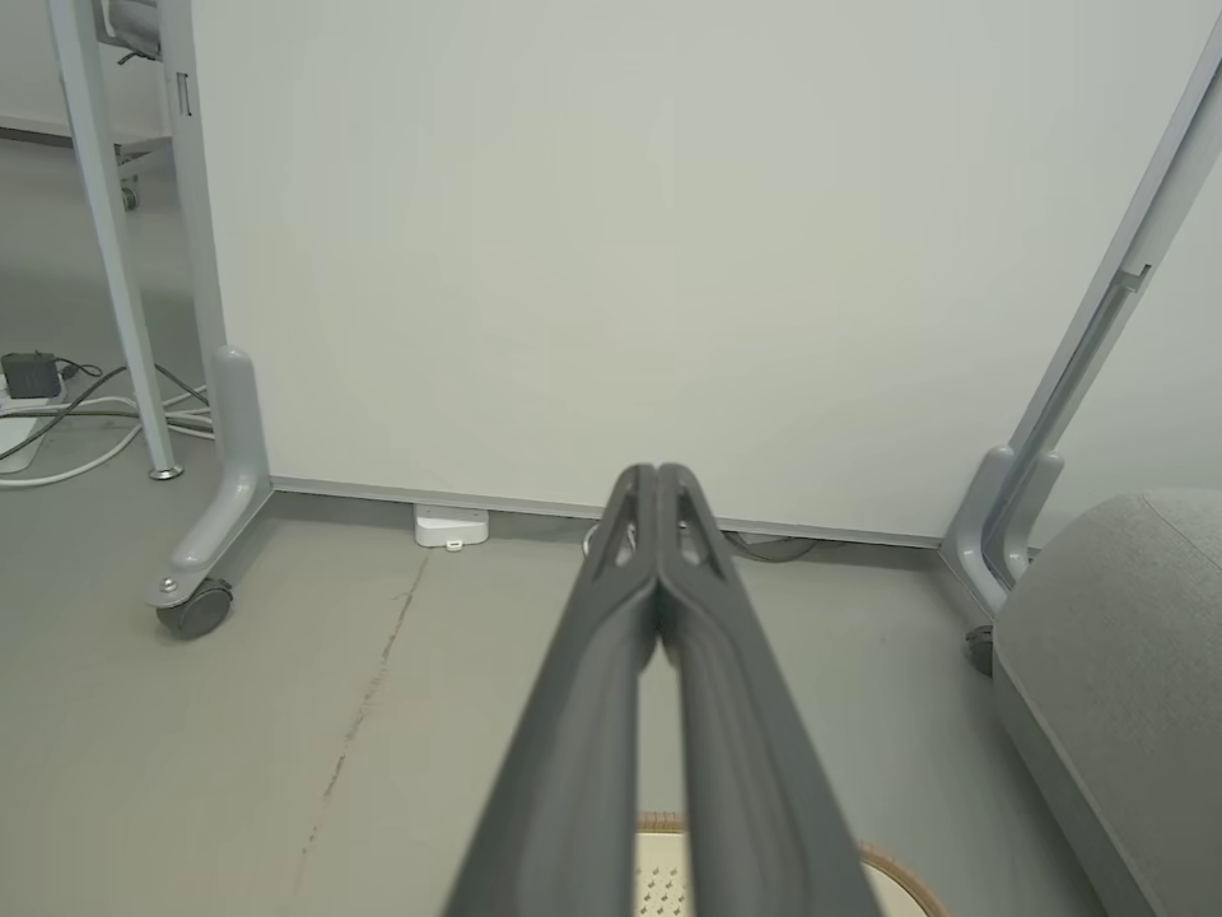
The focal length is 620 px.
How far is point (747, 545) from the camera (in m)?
0.95
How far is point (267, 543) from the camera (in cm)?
77.4
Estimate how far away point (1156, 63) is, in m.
0.62
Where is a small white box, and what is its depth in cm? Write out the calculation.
Location: (451, 526)
Opposite edges: (415, 525), (488, 532)
Size in the image = √((488 − 415)² + (532 − 525)²) = 73 px
True size ≈ 9.5 cm
Depth = focal length × true size ÷ size in the image = 620 × 9.5 ÷ 73 = 80.7 cm
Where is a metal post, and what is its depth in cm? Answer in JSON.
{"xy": [106, 205], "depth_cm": 70.7}
